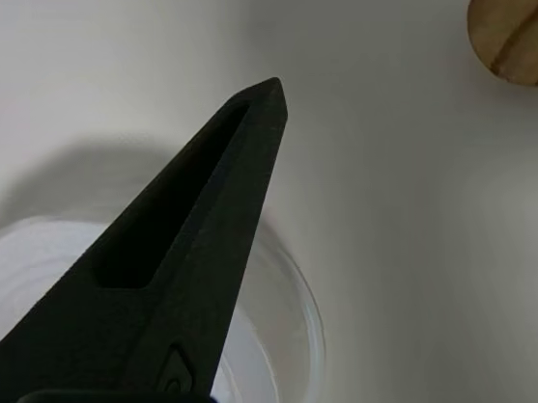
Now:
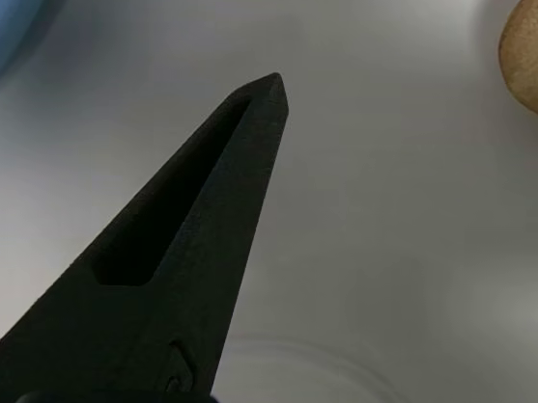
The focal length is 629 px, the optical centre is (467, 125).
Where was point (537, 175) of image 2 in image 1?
[473, 120]
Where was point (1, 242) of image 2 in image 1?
out of view
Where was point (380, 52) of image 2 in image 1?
out of view
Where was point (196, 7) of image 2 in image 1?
out of view
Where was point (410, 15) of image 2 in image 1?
out of view
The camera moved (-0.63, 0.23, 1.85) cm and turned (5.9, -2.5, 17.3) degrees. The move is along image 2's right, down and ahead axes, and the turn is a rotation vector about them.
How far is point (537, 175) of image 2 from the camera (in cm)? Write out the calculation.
Same point in image 1: (473, 120)
Lens distortion: small
With the camera's turn undone = (473, 120) rotated by (-5.9, 2.5, -17.3) degrees = (508, 178)
Disparity in x = 508 - 537 = -29 px
Pixels from centre = 508 - 467 = 41 px
Depth = (focal length * move right - pixels from centre * move ahead) / disparity = (629 * (-0.63) - 41 * 1.85) / (-29) = (-396.27 - 75.85) / (-29) = -472.12 / (-29) = 16.3 cm
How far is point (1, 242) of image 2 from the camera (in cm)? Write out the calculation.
Same point in image 1: out of view, so can't triangulate
Estimated depth ≈ 18.6 cm
